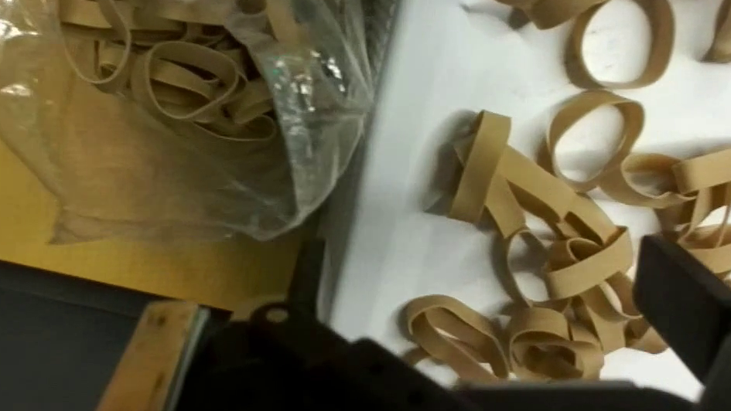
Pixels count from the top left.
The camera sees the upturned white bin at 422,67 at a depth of 242 millimetres.
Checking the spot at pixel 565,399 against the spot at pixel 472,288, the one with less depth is the spot at pixel 565,399.
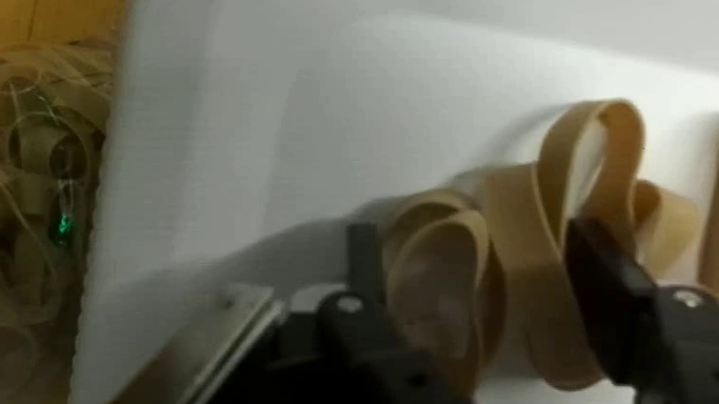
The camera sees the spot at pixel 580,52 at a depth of 165 millimetres.
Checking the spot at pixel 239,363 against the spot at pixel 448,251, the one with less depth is the spot at pixel 239,363.
